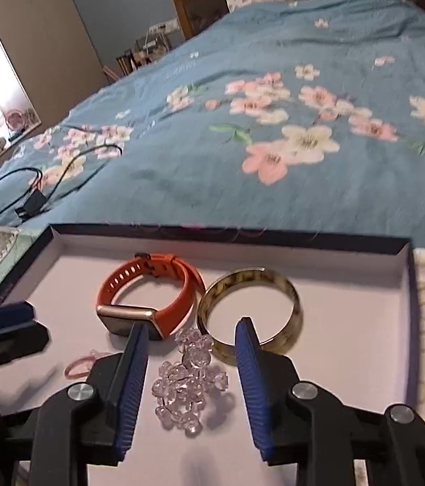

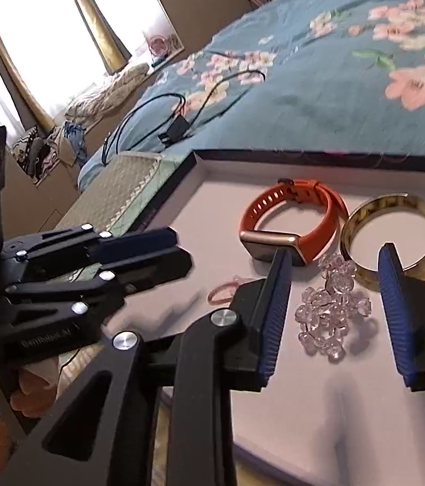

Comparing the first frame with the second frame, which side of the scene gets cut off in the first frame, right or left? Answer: left
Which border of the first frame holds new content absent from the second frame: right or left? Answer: right
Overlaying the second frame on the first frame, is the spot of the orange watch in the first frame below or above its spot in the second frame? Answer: below
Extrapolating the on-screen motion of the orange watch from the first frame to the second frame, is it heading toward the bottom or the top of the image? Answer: the top
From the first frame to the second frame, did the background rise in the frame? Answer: yes
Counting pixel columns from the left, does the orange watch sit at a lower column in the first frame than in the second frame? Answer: yes
